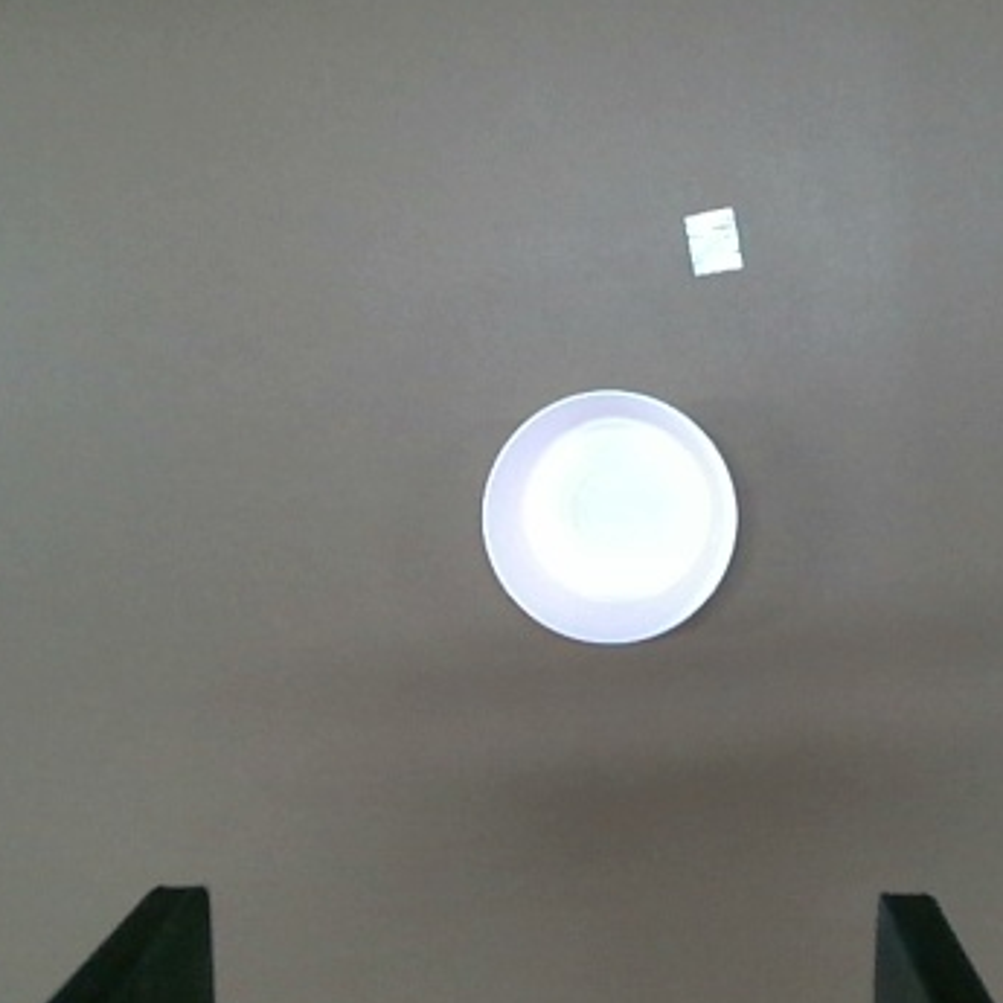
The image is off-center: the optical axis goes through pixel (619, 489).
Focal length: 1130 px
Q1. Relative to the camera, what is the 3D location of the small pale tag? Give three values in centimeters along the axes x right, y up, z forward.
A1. (4.6, 12.2, 55.6)

